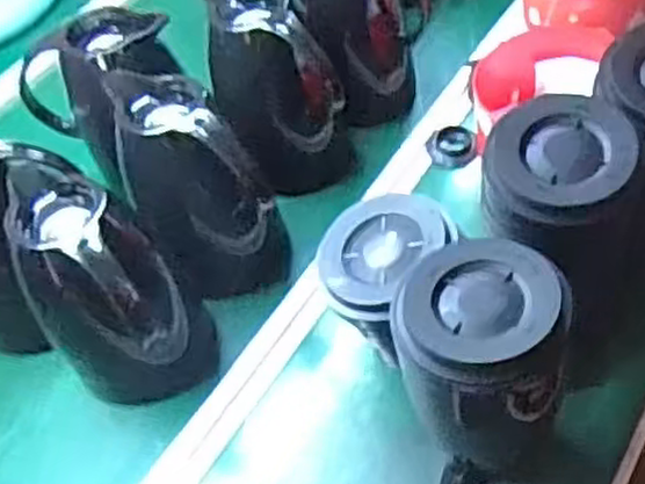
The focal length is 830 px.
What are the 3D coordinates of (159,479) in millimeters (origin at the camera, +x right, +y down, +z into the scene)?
(-137, 208, 744)

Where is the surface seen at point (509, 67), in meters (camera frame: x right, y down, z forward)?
(0.215, -0.196, 0.941)

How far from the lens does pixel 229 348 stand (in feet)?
2.75

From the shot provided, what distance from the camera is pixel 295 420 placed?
76.1 centimetres

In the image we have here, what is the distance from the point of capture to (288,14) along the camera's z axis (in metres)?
0.83

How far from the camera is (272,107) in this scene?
2.876 feet

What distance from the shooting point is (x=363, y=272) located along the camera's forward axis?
690 mm

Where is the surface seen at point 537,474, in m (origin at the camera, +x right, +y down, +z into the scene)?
(0.179, 0.194, 0.660)

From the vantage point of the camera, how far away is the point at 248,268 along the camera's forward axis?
0.85m

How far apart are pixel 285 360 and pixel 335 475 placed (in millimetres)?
132

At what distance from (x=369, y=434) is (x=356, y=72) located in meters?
0.41

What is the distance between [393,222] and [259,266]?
207 mm

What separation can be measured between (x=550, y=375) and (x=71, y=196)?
16.39 inches

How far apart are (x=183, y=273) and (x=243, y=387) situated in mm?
119

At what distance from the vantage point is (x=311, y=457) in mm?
738

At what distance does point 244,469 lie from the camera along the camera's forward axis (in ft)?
2.44

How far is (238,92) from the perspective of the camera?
2.859 feet

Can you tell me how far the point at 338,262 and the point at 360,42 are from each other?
0.33 metres
